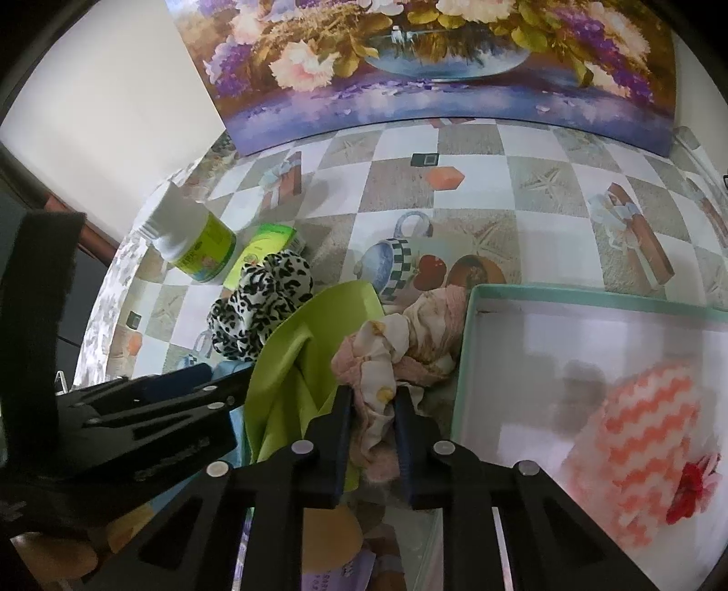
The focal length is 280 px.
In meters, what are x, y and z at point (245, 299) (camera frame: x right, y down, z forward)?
(-0.071, -0.012, 0.151)

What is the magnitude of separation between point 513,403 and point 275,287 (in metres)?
0.148

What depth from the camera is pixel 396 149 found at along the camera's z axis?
23.3 centimetres

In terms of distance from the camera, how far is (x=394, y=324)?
5.19 inches

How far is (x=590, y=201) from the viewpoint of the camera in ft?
0.498

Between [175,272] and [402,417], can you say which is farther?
[175,272]

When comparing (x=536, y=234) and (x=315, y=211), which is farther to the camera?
(x=315, y=211)

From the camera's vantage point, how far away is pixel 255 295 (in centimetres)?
15.0

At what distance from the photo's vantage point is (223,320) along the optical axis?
6.23 inches

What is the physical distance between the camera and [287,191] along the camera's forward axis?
0.850ft

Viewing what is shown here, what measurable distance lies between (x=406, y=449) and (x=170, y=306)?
0.985ft

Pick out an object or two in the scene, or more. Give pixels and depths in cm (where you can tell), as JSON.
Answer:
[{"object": "pink-and-white zigzag cloth", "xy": [637, 446]}, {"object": "teal box", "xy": [466, 365], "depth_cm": 12.2}, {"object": "red flower clip", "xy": [692, 491]}, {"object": "flower painting", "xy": [432, 68]}]

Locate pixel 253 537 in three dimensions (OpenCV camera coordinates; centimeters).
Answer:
(-2.5, 4.6, 4.3)

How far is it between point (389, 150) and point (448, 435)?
24.8cm

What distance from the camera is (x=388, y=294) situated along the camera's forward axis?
0.588 ft

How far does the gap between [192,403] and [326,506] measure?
7.6cm

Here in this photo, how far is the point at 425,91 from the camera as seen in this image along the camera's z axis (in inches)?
8.51

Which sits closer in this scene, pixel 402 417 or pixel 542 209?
pixel 402 417
